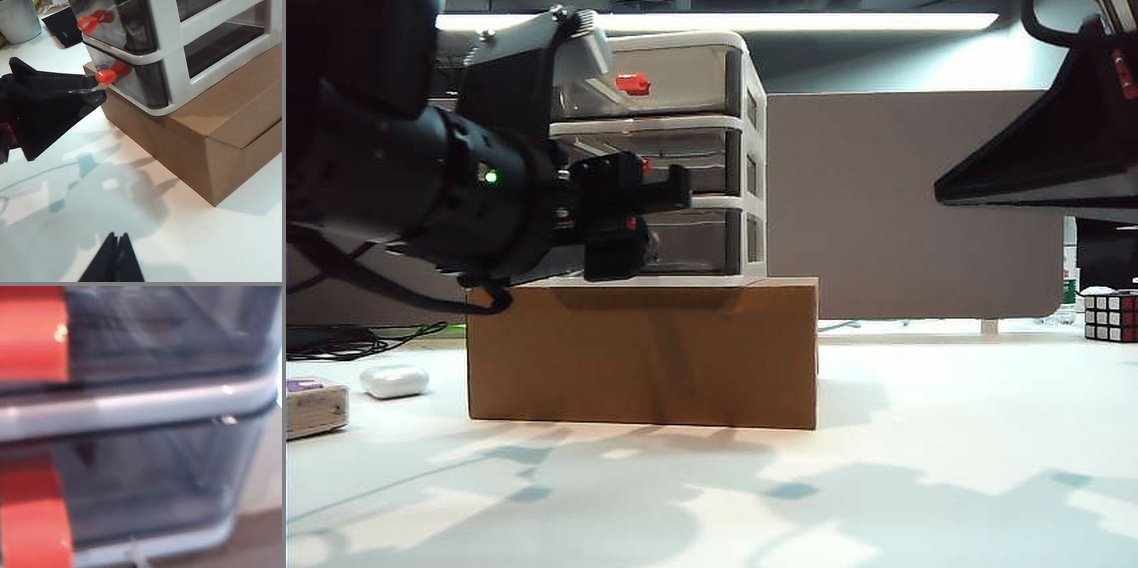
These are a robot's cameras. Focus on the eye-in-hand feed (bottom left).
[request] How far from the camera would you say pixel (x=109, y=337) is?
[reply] Somewhere near 123 millimeters.
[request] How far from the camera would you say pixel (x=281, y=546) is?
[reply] Somewhere near 176 millimeters.
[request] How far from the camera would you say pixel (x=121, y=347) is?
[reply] Somewhere near 125 millimeters.
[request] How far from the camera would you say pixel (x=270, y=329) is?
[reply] Somewhere near 132 millimeters.
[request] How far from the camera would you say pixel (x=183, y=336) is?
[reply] Somewhere near 130 millimeters.
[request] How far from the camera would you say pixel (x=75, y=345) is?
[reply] Somewhere near 120 millimeters.
